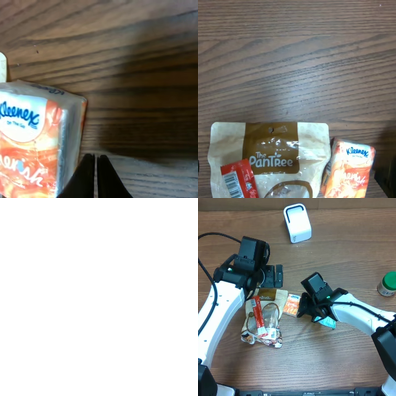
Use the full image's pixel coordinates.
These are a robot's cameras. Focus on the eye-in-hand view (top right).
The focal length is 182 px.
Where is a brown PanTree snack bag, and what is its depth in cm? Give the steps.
Location: (270, 154)
Edges: (208, 161), (327, 161)
Size in the image = 327 - 208 = 119 px
Physical size: about 14.9 cm
Depth = focal length * physical size / size in the image = 182 * 14.9 / 119 = 22.8 cm
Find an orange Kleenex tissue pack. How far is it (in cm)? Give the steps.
Location: (348, 170)
Edges: (330, 167), (369, 177)
Size in the image = sqrt((369 - 330)^2 + (177 - 167)^2) = 40 px
Physical size: about 5.1 cm
Depth = focal length * physical size / size in the image = 182 * 5.1 / 40 = 23.2 cm
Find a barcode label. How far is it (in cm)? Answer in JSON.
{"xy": [233, 185], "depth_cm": 20.2}
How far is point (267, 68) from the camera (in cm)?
24.8
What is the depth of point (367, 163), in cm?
22.7
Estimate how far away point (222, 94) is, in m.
0.24
